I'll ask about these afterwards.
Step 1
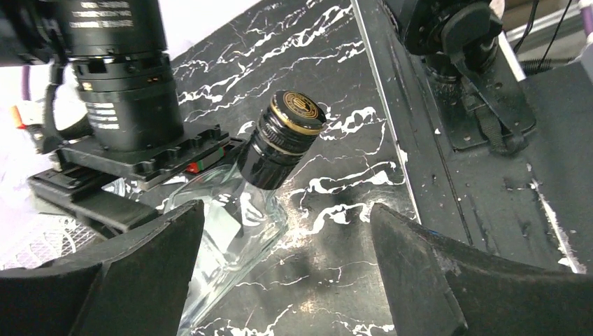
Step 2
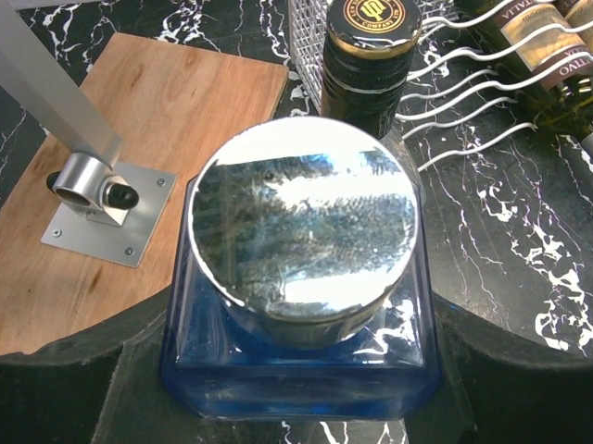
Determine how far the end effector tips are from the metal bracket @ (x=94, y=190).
Roughly 10.1 in
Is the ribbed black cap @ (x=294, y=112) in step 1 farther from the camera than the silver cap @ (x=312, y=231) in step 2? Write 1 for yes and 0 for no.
1
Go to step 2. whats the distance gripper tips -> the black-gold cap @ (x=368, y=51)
Roughly 3.1 in
